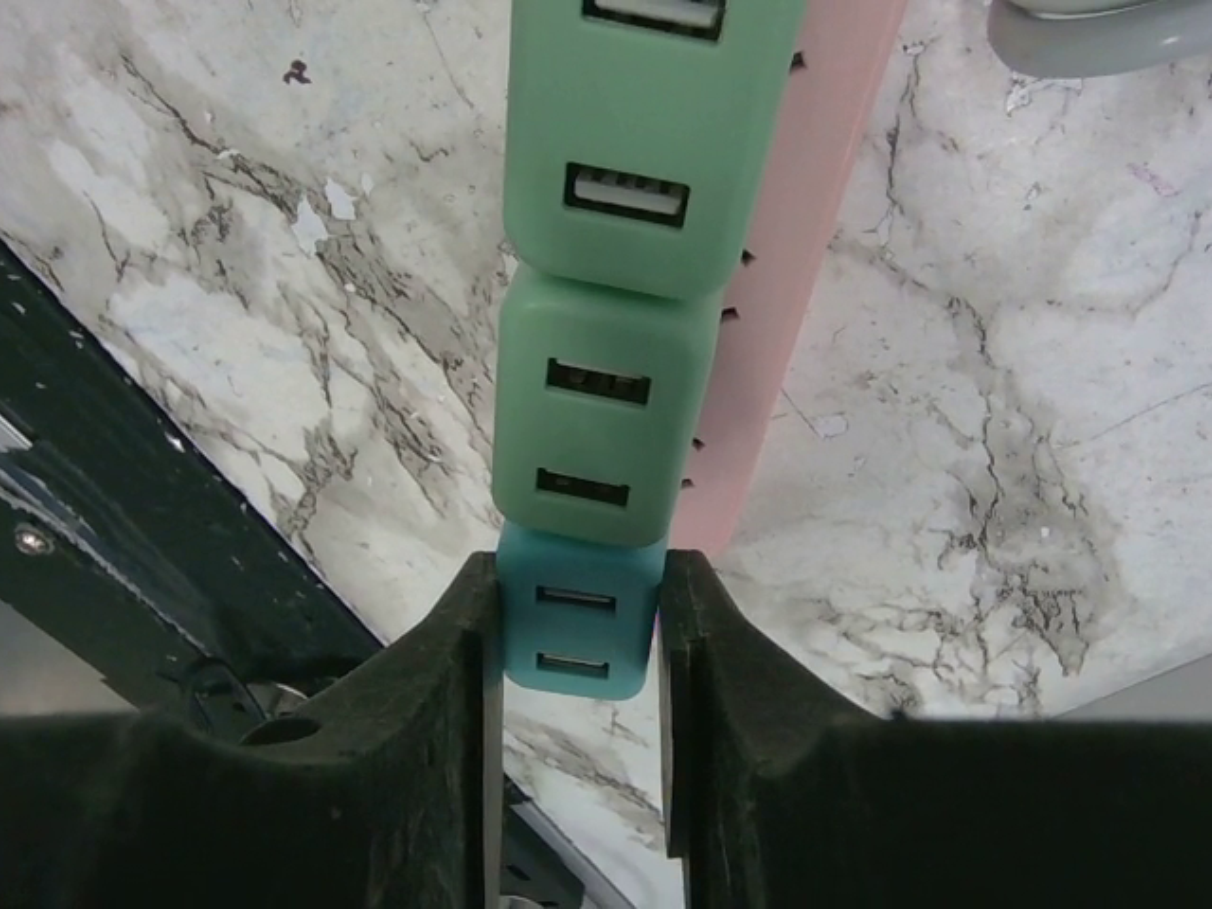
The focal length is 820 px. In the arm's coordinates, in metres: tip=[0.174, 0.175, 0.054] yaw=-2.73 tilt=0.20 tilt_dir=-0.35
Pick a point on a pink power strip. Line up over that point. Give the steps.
Pink power strip: pixel (733, 406)
Spot straight below the gripper: (593, 561)
Error right in the image: about 0.022 m
Error up in the image: about 0.016 m
Image right, in the arm's axes = (cos(yaw), sin(yaw)) = (cos(-2.73), sin(-2.73)) = (-0.916, -0.400)
Image up, in the arm's axes = (-sin(yaw), cos(yaw)) = (0.400, -0.916)
Move = error right * image right + error up * image up = 0.022 * (-0.916, -0.400) + 0.016 * (0.400, -0.916) = (-0.014, -0.023) m
Goal = tip + move = (0.174, 0.175) + (-0.014, -0.023) = (0.160, 0.152) m
Distance to move = sqrt((-0.014)^2 + (-0.023)^2) = 0.027 m
Lined up to begin with (within 0.02 m)? 0.027 >= 0.02, so no
